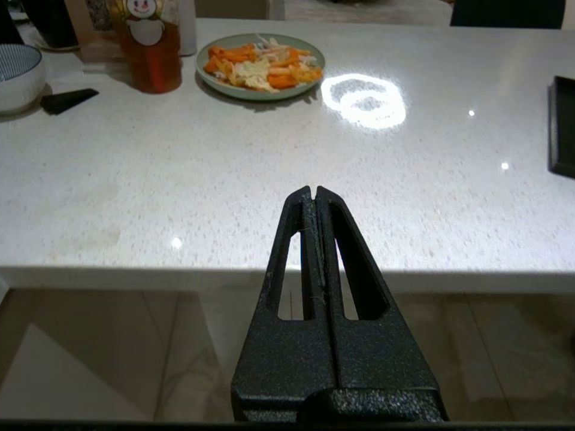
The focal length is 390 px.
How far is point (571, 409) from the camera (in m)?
1.12
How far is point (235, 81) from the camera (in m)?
0.52
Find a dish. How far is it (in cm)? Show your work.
Pixel: (251, 51)
Opposite edges: (197, 67), (323, 67)
Size in the image = 323 − 197 = 126 px
Real size ≈ 19.7 cm
Distance from the camera = focal length × real size ÷ size in the image = 390 × 19.7 ÷ 126 = 61.0 cm
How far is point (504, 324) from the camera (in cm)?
130.0
